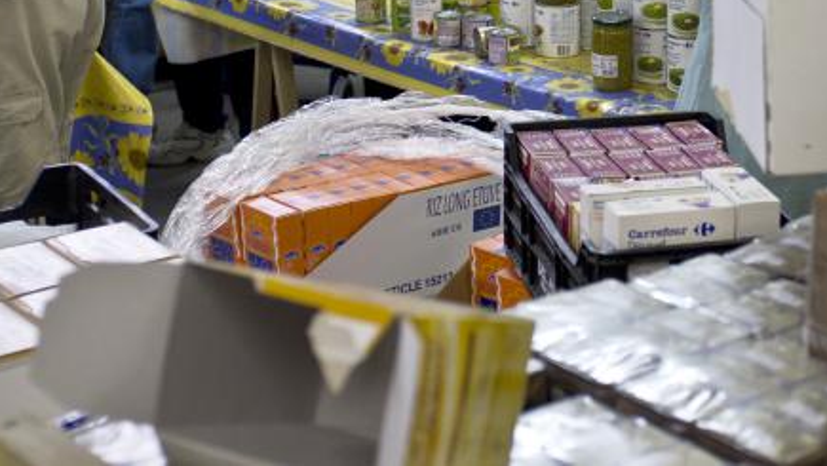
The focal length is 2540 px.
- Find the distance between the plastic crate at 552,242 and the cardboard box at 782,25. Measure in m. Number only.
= 0.67
